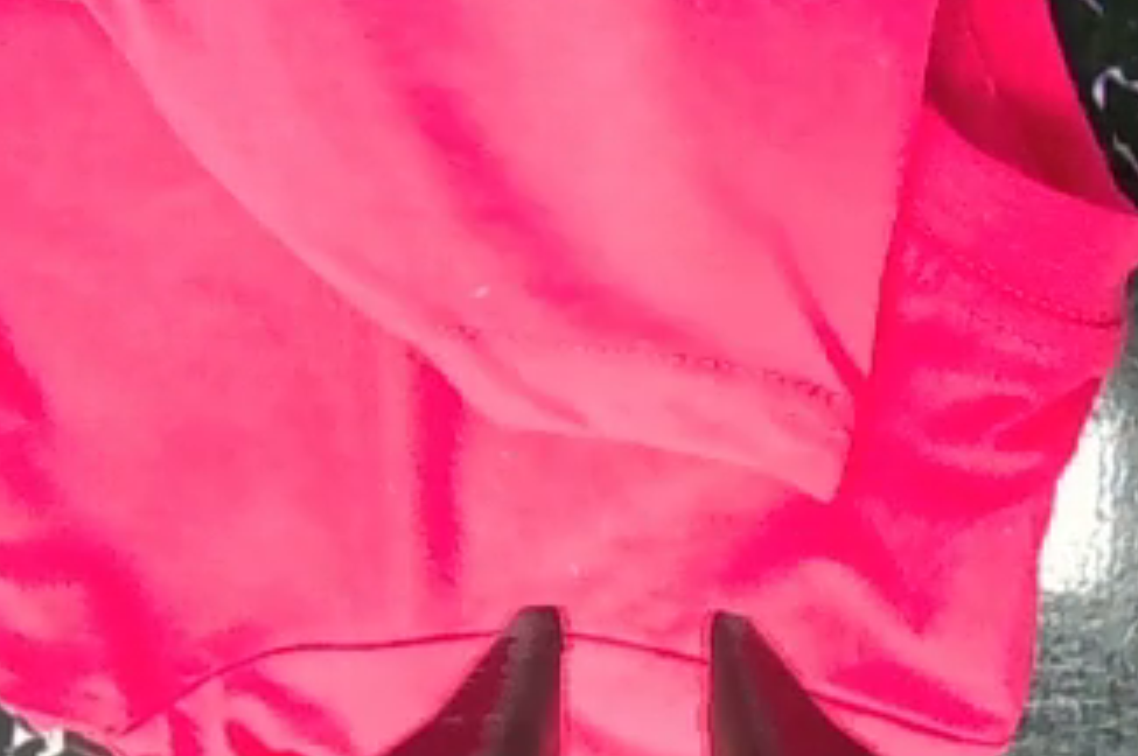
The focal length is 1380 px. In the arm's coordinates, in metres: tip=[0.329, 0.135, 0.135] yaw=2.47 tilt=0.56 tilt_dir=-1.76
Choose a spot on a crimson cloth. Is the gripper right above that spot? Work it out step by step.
Crimson cloth: at (236, 155)
Spot straight below the gripper: (801, 359)
Offset right in the image ≈ -0.107 m
Offset up in the image ≈ 0.033 m
Image right, in the arm's axes = (cos(yaw), sin(yaw)) = (cos(2.47), sin(2.47)) = (-0.783, 0.622)
Image up, in the arm's axes = (-sin(yaw), cos(yaw)) = (-0.622, -0.783)
Move = offset right * image right + offset up * image up = -0.107 * (-0.783, 0.622) + 0.033 * (-0.622, -0.783) = (0.063, -0.092) m
New position = tip + move = (0.329, 0.135) + (0.063, -0.092) = (0.392, 0.043) m
Distance to move = sqrt(0.063^2 + (-0.092)^2) = 0.112 m
Lined up (within 0.02 m)? 0.112 >= 0.02, so no
